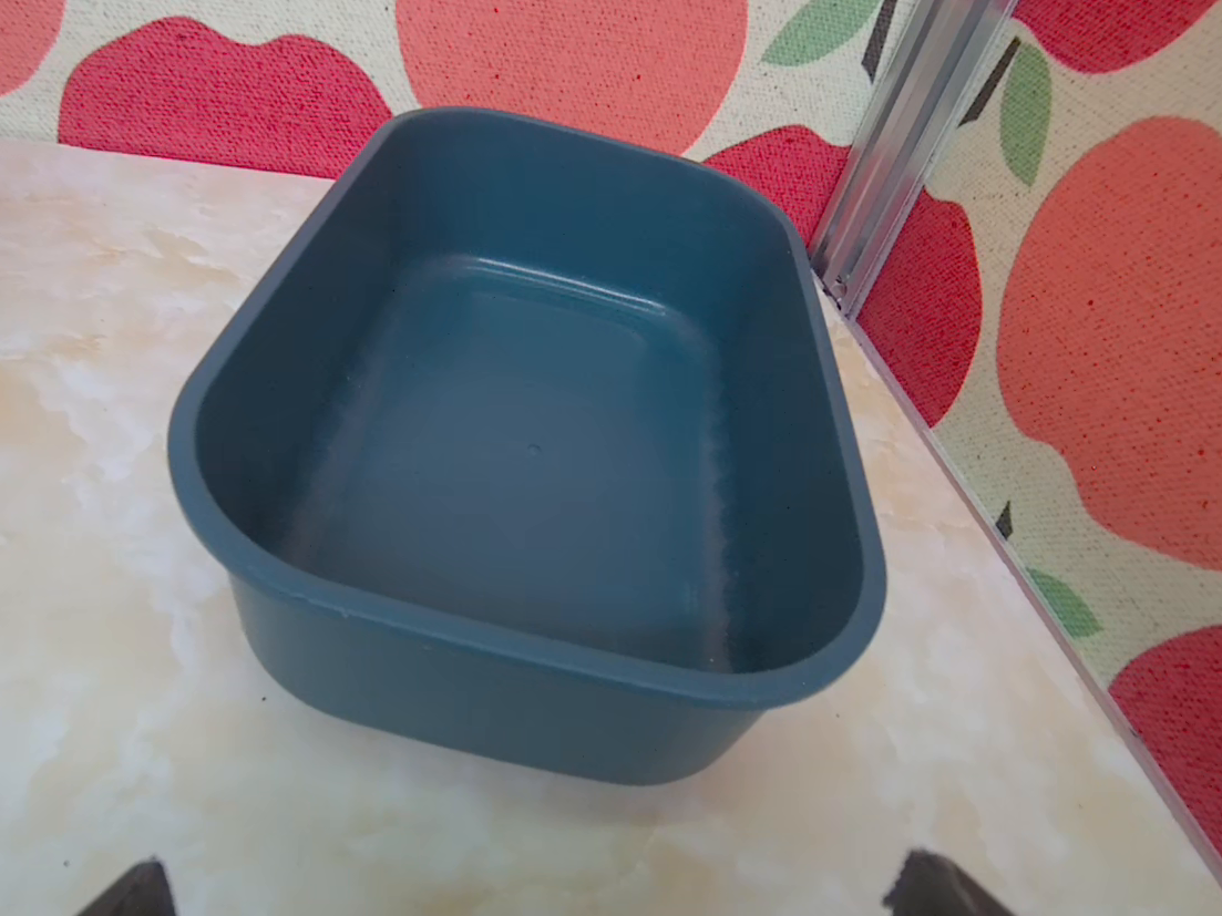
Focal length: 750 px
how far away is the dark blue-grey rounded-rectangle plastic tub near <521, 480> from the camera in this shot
approx. 256 mm
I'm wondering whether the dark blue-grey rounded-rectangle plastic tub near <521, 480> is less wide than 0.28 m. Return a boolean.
true
